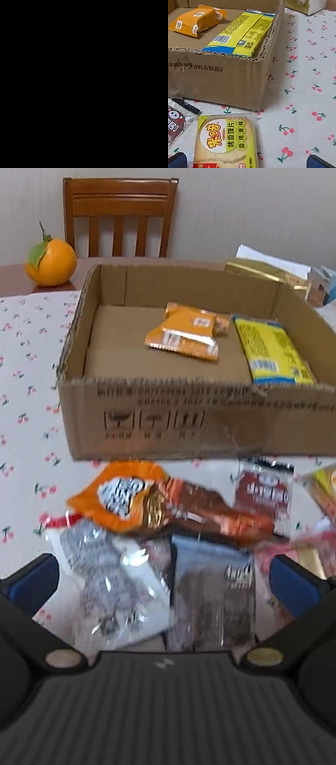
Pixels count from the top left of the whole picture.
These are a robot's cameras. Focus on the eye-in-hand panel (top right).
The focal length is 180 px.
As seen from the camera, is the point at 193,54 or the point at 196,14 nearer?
the point at 193,54

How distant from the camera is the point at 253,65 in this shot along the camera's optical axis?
15.9 cm

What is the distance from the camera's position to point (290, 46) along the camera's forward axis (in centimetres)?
30.0

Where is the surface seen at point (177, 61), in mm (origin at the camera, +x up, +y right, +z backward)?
(24, -72, -172)

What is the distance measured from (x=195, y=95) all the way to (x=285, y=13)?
0.286 metres

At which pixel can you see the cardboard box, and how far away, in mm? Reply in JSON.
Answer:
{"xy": [184, 76], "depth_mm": 187}

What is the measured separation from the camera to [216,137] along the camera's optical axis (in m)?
0.166

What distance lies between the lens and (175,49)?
0.535 feet

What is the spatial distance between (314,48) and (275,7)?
0.405 ft

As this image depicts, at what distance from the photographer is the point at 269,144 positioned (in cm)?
18.5

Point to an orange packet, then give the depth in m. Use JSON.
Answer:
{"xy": [196, 22], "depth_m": 0.277}

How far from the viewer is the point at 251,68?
0.162 meters

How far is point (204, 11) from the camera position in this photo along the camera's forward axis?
0.297 meters

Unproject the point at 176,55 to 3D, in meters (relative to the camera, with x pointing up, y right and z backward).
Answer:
(0.029, -0.071, -0.166)

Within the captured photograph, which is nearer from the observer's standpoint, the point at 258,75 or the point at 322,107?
the point at 258,75

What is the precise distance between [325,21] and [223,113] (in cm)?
30.9

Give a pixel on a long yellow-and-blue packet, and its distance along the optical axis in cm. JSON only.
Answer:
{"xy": [244, 33], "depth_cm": 26.5}

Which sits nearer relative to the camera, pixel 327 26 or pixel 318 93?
pixel 318 93

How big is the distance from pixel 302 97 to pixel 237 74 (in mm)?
98

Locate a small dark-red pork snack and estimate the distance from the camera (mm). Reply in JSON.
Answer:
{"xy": [168, 126], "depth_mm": 192}

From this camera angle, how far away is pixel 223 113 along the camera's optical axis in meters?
0.211
